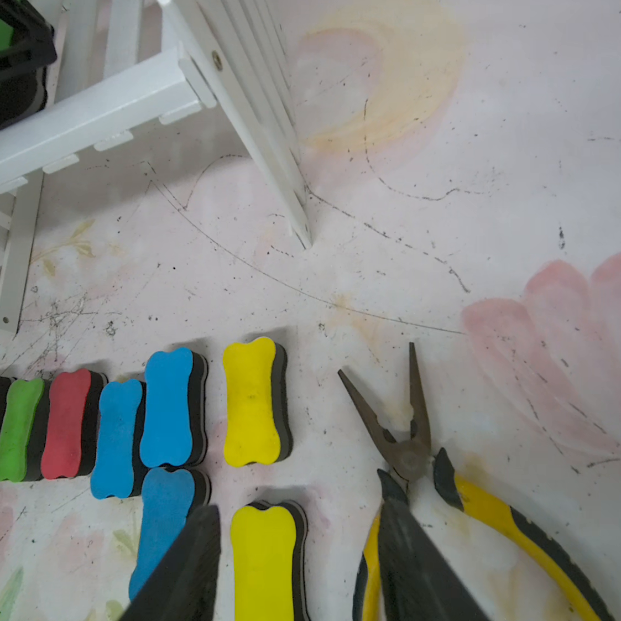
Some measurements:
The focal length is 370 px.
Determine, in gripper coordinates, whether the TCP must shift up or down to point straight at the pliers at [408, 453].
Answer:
down
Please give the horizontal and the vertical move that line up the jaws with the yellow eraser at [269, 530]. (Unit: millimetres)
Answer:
15 left, 100 down
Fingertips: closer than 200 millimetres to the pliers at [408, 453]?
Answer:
Yep.
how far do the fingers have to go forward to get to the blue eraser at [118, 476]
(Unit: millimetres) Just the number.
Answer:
108
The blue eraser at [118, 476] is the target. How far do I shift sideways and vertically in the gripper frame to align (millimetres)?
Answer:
116 left, 109 down
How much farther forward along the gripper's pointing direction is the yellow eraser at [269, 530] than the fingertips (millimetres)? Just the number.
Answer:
68
